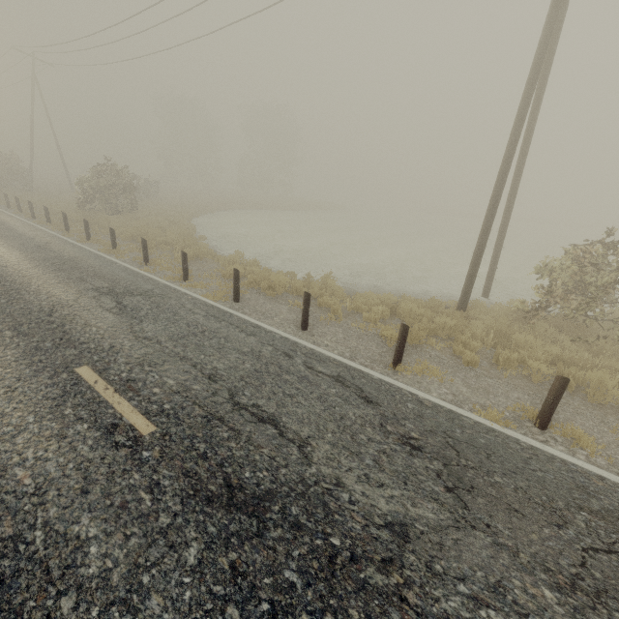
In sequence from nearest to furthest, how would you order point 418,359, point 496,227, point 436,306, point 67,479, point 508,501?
point 67,479
point 508,501
point 418,359
point 436,306
point 496,227

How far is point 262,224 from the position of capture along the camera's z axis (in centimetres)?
2762

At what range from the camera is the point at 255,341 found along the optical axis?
6770 mm

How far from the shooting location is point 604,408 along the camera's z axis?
19.6ft

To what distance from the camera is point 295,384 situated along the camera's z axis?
544 cm

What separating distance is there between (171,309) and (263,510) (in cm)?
589

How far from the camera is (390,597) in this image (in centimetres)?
269

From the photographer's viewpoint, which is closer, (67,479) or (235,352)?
(67,479)

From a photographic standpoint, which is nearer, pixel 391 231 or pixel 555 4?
pixel 555 4

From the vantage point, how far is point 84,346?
5.87 m

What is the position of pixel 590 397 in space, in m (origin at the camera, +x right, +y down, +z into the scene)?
(5.56, 1.75, 6.13)

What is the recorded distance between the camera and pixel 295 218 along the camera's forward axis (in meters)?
34.5

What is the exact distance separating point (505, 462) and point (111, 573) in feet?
15.4

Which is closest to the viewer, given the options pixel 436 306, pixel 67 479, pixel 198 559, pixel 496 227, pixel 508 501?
pixel 198 559

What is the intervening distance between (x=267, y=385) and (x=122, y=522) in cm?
265

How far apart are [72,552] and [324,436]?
2849 millimetres

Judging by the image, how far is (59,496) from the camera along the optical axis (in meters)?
3.25

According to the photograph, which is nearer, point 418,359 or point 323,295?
point 418,359

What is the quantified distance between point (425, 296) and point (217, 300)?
26.0 feet

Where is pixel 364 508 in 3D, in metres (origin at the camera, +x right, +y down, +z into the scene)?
(0.60, 2.19, 3.42)

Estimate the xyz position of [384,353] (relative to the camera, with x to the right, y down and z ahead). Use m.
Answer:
(1.75, 1.03, 7.23)
